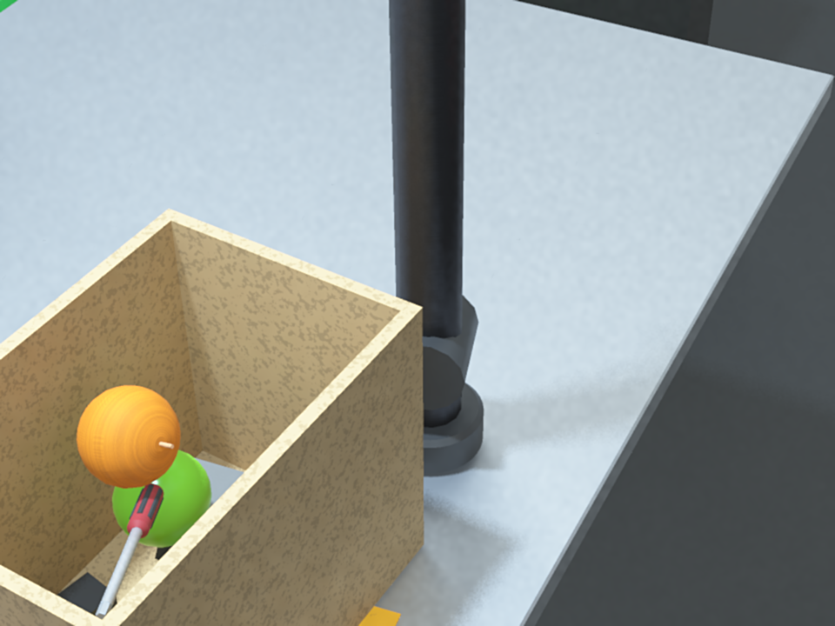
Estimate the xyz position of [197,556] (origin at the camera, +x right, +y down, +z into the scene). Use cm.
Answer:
(-11.6, 12.8, 81.3)

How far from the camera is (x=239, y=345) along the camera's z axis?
3.489 ft

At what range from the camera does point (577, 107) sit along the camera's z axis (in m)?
1.534

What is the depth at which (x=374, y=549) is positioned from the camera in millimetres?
1020

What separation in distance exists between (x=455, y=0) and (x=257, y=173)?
563mm

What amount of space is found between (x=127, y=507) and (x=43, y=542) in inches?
3.85

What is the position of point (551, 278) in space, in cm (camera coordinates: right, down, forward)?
(11.6, -3.0, 132.7)

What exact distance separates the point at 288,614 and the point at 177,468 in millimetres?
116

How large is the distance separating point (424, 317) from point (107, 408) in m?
0.249

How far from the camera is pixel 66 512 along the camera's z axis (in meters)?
1.036

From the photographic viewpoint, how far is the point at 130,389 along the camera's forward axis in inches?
36.72

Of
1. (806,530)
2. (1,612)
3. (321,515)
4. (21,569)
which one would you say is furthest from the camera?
(806,530)

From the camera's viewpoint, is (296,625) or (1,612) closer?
(1,612)

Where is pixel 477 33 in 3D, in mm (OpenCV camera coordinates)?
(65, -299, 1647)

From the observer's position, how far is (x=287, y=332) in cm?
102.6

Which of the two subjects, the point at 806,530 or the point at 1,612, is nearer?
the point at 1,612

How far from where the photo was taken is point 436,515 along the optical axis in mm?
1119

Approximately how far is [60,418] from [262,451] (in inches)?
6.99

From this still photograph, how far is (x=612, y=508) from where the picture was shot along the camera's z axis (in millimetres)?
2255

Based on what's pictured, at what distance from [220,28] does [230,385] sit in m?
0.672

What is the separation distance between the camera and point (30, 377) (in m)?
0.951

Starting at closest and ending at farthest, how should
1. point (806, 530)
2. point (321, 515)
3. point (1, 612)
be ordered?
point (1, 612)
point (321, 515)
point (806, 530)

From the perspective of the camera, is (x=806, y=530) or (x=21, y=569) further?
(x=806, y=530)
